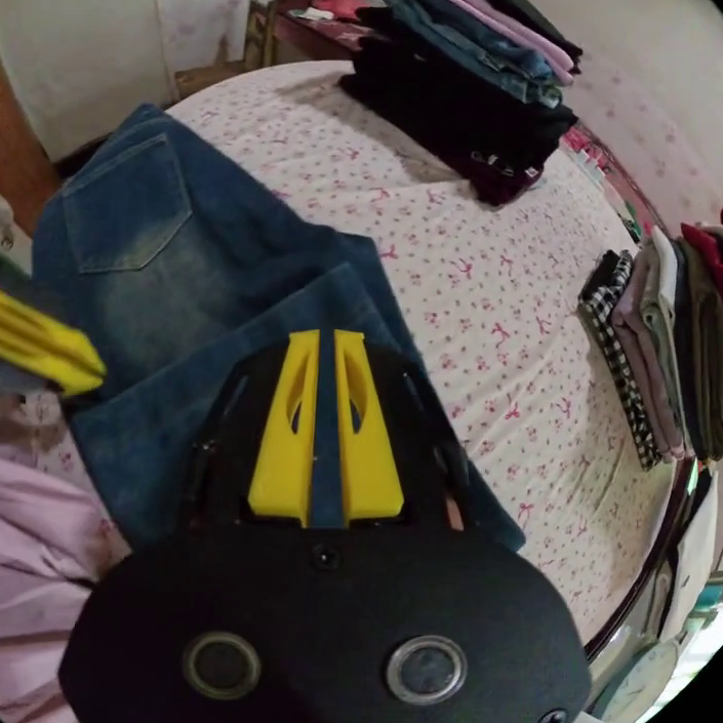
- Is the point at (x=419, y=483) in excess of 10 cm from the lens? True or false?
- False.
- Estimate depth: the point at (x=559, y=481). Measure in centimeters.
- Around 32.3 cm.
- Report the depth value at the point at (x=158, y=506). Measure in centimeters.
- Around 17.8 cm.
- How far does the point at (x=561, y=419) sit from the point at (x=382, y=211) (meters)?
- Around 0.370 m.
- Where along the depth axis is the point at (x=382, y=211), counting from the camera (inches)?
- Around 13.3 in.
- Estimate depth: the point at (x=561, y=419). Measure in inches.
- Around 13.6 in.
